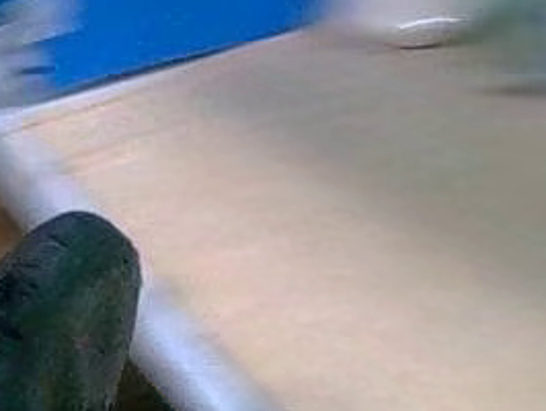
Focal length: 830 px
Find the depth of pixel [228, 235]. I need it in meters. Approximately 0.369 m
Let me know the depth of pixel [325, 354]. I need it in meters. Approximately 0.291 m
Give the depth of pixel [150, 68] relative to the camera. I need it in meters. Approximately 0.588 m
